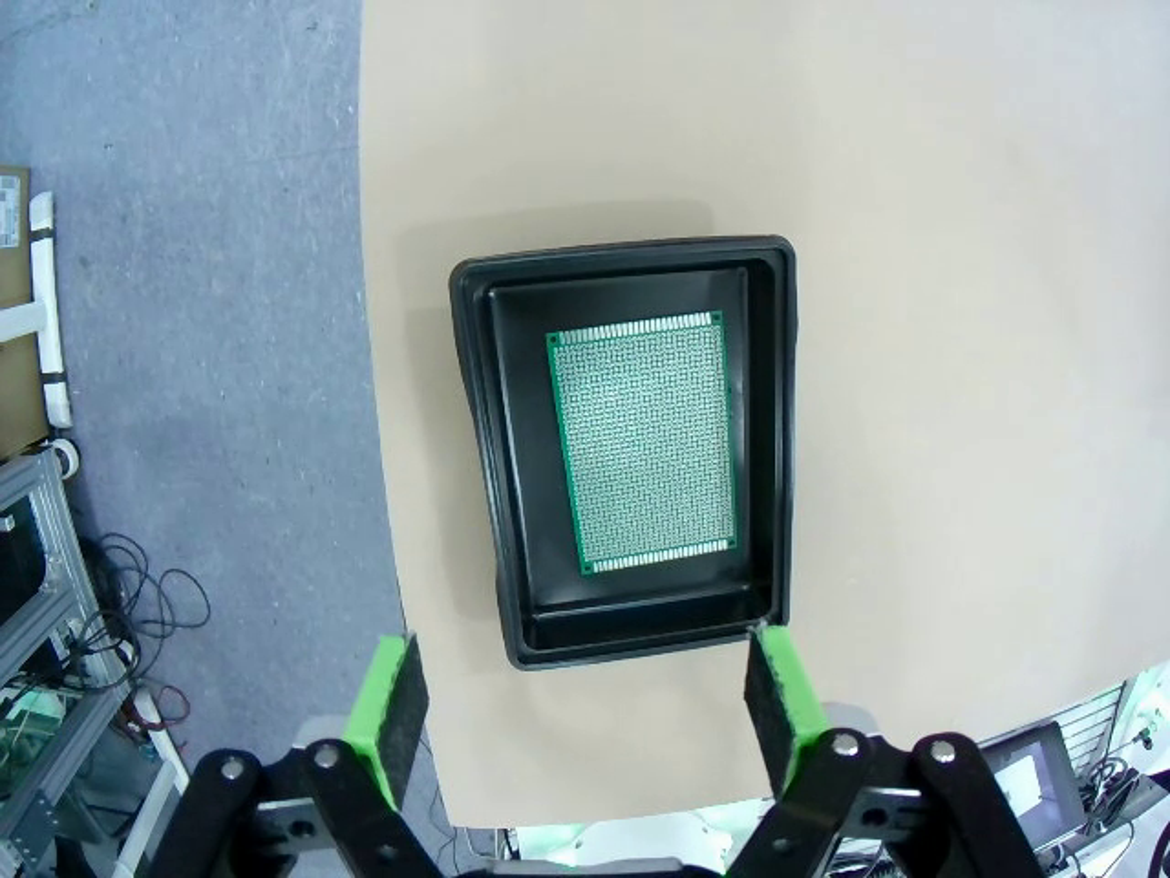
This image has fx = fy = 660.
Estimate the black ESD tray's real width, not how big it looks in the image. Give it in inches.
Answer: 5.1 inches
